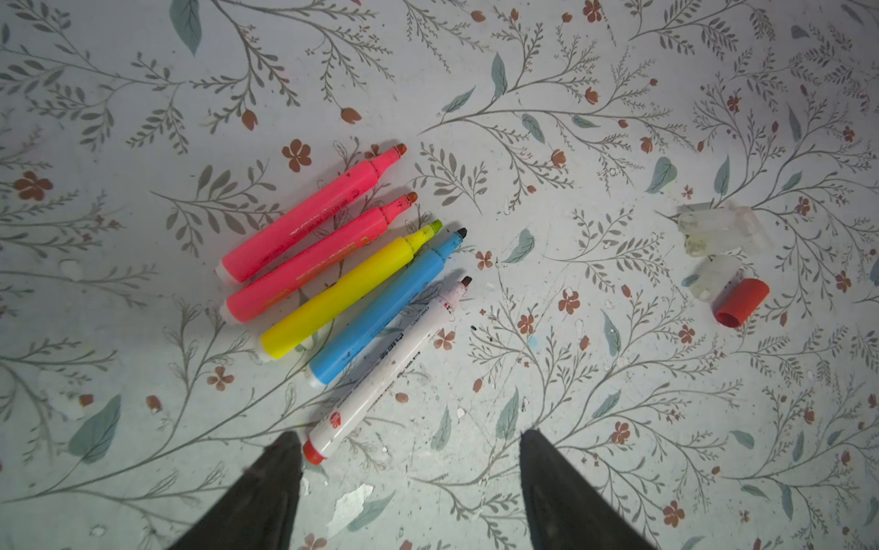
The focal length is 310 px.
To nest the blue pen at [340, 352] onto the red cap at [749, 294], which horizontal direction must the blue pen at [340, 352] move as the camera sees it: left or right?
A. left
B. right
B
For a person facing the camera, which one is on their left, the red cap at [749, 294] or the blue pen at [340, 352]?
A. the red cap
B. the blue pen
A
